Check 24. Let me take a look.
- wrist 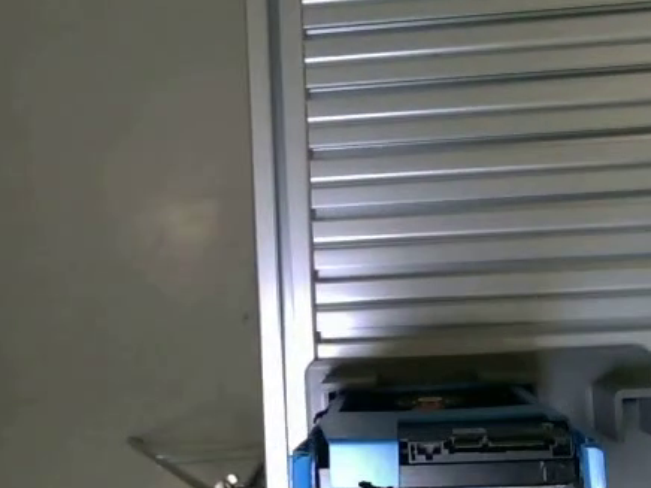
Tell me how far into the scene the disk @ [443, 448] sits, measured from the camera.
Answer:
Around 21.3 centimetres.
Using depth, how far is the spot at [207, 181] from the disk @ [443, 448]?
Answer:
Around 113.3 centimetres.
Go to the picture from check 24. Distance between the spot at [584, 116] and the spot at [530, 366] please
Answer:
Around 16.2 centimetres.
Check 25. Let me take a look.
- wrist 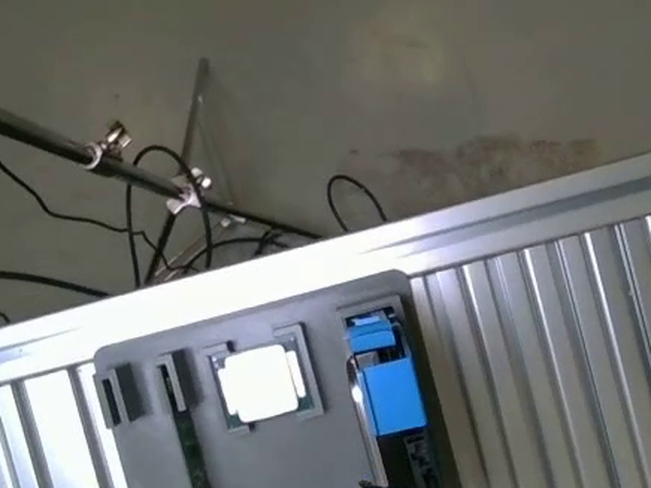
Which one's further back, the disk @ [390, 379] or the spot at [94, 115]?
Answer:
The spot at [94, 115].
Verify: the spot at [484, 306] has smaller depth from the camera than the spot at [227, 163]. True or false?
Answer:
True.
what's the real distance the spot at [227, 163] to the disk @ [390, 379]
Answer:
Around 108.0 centimetres.
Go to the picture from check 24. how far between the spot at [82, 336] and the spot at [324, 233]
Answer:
Around 107.2 centimetres.
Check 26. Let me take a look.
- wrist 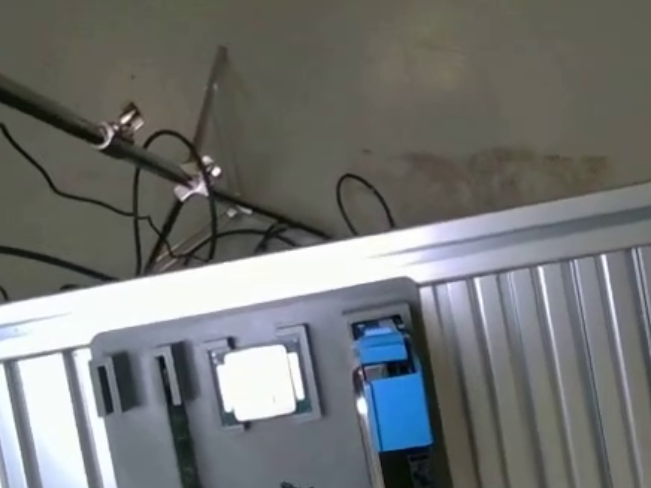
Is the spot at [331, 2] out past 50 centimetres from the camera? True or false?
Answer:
True.
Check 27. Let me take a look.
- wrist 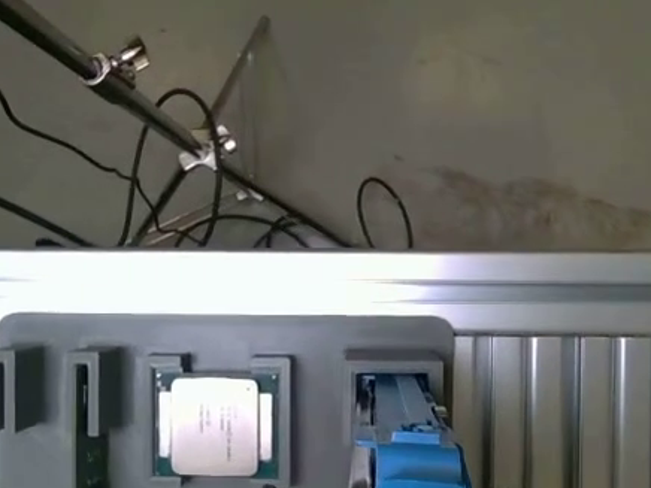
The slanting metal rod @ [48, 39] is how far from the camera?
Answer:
Around 39.4 centimetres.
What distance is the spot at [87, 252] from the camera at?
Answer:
Around 27.4 centimetres.
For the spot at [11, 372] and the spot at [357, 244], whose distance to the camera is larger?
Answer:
The spot at [357, 244].
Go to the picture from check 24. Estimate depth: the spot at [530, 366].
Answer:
Around 35.7 centimetres.
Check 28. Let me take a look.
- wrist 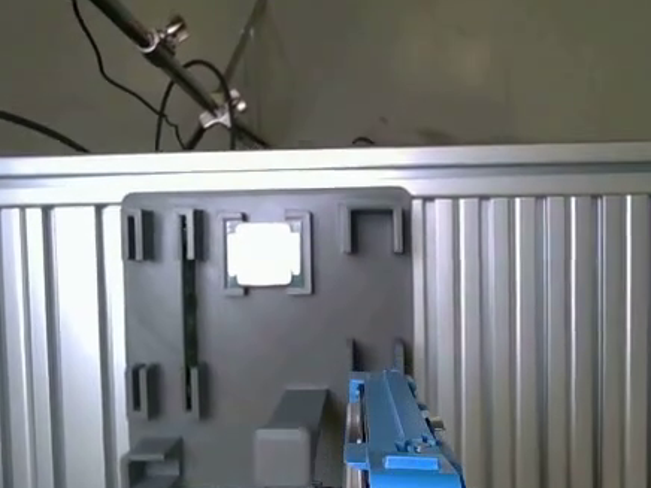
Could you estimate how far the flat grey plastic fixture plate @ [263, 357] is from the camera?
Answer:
Around 41.8 centimetres.
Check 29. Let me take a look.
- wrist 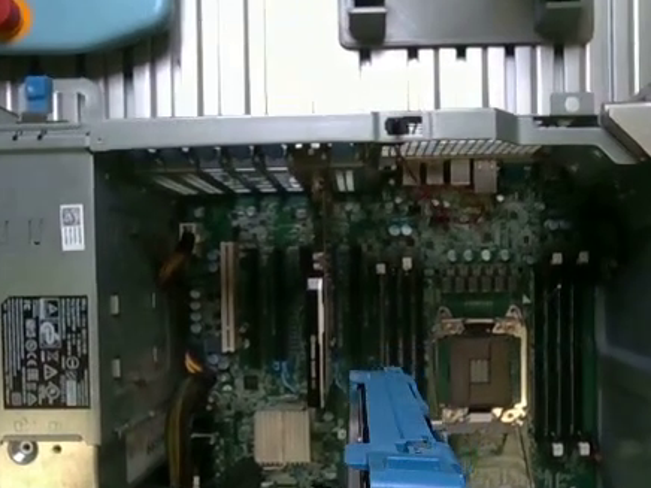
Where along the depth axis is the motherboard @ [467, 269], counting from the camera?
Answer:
Around 46.4 centimetres.
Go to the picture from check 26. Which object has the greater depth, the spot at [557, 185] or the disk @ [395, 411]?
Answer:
The spot at [557, 185].
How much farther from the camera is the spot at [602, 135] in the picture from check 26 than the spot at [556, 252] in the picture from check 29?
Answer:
74.4 centimetres.
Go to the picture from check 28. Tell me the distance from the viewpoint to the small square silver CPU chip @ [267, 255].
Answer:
Around 40.5 centimetres.
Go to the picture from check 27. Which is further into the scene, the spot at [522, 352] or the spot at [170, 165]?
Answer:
The spot at [170, 165].
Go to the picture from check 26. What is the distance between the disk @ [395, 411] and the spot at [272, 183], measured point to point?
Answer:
Around 104.6 centimetres.
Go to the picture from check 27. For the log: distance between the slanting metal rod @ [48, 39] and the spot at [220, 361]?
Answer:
Around 26.4 centimetres.
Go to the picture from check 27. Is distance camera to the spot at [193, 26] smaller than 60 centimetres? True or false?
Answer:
False.
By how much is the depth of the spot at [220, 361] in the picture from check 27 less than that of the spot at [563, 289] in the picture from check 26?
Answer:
9.8 centimetres.
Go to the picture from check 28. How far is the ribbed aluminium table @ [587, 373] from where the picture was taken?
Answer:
Around 41.1 centimetres.
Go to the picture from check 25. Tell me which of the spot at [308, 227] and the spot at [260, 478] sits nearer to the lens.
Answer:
The spot at [260, 478].
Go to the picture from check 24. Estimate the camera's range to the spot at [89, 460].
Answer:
Around 125.9 centimetres.
